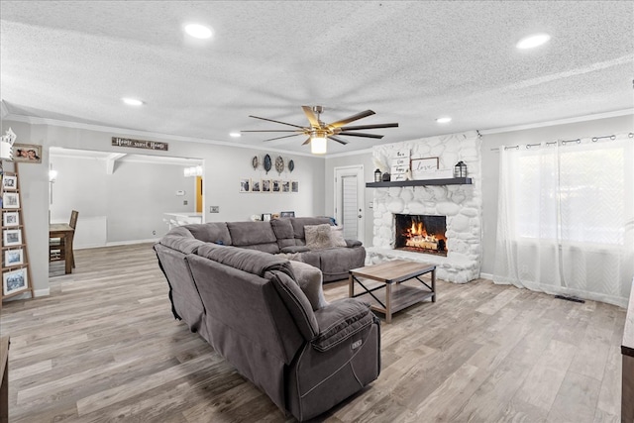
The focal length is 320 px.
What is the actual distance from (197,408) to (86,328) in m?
2.00

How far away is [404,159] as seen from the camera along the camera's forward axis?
591 cm

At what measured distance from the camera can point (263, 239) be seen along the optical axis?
17.4 feet

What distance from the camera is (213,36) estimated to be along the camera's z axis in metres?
2.11

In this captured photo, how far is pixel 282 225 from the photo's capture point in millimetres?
5582

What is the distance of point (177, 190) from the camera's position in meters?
9.76

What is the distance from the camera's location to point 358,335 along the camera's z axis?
6.83 ft

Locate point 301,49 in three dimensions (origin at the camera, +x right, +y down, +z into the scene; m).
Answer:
(-0.11, -1.15, 2.29)

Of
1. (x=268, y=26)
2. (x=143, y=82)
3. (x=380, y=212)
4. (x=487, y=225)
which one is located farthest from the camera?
(x=380, y=212)

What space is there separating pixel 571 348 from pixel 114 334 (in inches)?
164

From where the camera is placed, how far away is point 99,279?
5.11 meters

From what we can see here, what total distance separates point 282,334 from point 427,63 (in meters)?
2.27

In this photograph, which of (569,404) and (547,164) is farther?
(547,164)

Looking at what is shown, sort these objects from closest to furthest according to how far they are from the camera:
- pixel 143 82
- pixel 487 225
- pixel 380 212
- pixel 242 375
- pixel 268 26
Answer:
1. pixel 268 26
2. pixel 242 375
3. pixel 143 82
4. pixel 487 225
5. pixel 380 212

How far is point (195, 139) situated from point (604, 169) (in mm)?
5972

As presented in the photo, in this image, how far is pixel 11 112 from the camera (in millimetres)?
3949

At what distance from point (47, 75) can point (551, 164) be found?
5.77m

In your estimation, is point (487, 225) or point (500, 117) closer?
point (500, 117)

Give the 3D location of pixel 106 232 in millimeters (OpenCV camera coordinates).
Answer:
(-5503, 544, 8422)

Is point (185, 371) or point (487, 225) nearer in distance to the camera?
point (185, 371)

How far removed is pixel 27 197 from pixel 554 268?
7.10 meters

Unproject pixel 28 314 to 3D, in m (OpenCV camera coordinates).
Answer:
(-3.25, 1.16, 3.62)

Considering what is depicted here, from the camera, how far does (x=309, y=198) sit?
752cm
